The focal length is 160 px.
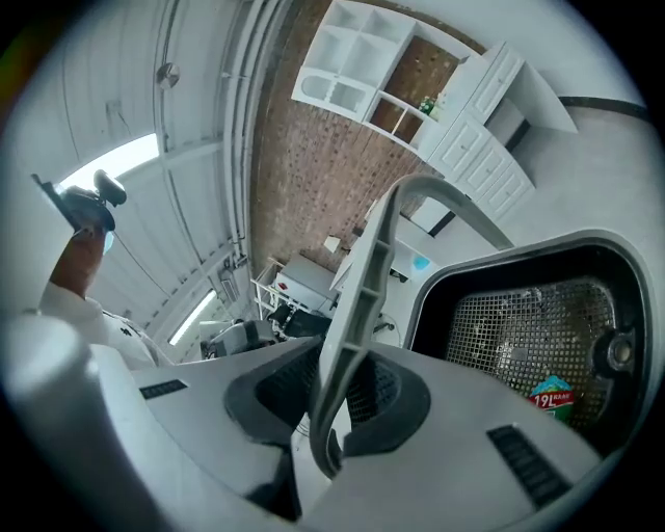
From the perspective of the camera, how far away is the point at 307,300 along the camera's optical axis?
2.603 m

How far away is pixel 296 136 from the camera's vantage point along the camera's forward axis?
1.445 m

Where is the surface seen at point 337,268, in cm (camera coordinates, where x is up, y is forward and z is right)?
(-11.2, 273.1, 2.8)

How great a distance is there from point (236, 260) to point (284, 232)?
1.306 metres

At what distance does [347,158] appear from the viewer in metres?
1.481

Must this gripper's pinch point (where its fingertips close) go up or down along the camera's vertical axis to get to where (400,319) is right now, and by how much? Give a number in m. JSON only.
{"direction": "down", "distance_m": 0.543}

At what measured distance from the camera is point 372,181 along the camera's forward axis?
157.1 cm

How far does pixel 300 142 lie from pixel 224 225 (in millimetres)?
2074

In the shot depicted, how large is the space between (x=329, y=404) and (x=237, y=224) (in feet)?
9.473

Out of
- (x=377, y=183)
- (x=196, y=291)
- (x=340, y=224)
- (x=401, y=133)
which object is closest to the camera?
(x=401, y=133)

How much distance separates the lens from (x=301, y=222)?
2284 millimetres

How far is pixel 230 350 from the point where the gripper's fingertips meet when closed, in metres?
0.136

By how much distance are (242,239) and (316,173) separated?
74.07 inches

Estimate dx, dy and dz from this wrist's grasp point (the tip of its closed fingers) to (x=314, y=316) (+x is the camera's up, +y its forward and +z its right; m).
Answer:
(-0.650, 1.859, -0.268)

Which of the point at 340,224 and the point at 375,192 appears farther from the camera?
the point at 340,224

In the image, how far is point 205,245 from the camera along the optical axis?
7.479 ft

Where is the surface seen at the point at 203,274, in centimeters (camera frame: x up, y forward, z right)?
(-21.5, 220.7, -224.5)

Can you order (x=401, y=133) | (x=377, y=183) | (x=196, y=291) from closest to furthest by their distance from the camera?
(x=401, y=133) < (x=377, y=183) < (x=196, y=291)

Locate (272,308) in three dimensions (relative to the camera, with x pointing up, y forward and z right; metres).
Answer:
(-1.053, 3.390, -1.438)

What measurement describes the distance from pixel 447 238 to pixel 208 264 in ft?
11.928

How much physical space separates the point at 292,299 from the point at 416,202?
247.4cm

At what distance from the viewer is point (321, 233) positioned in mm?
2308

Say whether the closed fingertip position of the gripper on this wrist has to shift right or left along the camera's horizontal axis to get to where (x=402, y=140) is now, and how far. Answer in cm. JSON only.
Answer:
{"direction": "right", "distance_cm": 53.0}

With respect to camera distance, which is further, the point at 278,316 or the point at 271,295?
the point at 271,295

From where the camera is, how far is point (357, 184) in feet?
5.393

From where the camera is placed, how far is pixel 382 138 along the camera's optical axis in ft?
4.076

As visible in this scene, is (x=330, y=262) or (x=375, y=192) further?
(x=330, y=262)
